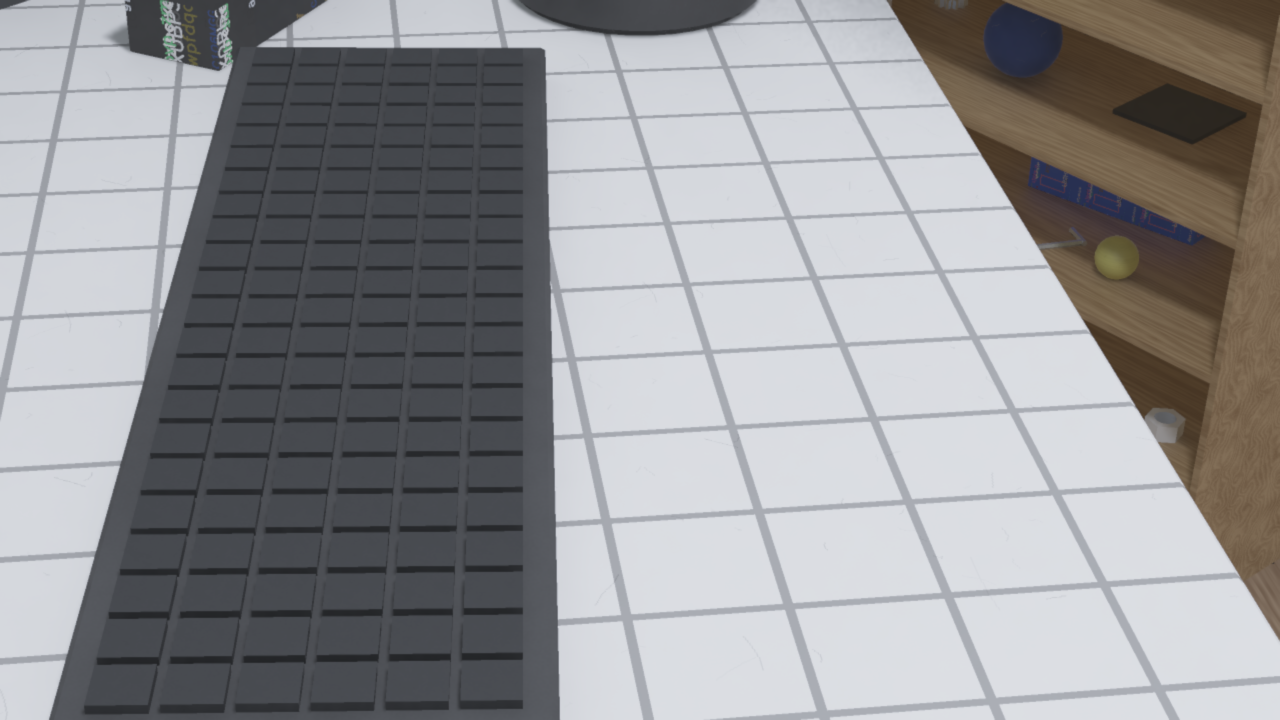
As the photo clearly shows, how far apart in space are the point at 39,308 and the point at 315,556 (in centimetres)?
20.1

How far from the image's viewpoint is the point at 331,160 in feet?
2.667

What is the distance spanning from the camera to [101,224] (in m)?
0.802

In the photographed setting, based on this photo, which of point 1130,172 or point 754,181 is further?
point 1130,172

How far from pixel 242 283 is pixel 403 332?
0.215 ft

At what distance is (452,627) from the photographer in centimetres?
58.2

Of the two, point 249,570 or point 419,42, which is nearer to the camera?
point 249,570

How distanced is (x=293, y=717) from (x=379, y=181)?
294 mm

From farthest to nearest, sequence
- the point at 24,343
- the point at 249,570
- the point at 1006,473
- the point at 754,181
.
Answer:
the point at 754,181 > the point at 24,343 > the point at 1006,473 > the point at 249,570

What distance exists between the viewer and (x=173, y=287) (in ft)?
2.412

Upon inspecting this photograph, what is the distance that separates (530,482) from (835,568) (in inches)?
3.67

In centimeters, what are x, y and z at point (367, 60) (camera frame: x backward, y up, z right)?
(-89.2, 12.3, -11.2)

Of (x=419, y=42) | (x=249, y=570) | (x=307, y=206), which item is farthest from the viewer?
(x=419, y=42)

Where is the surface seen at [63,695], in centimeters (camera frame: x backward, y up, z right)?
(-55.5, -8.6, -14.8)

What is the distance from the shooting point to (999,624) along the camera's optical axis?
2.005ft

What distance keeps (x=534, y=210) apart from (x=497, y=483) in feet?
0.585

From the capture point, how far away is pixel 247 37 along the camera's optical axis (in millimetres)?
933

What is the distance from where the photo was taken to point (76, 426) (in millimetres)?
687

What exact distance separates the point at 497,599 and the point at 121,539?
0.112m

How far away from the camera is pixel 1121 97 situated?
6.610ft

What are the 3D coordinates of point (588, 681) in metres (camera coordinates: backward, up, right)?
(-0.586, -0.087, -0.014)

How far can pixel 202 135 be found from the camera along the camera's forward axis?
86.7 centimetres
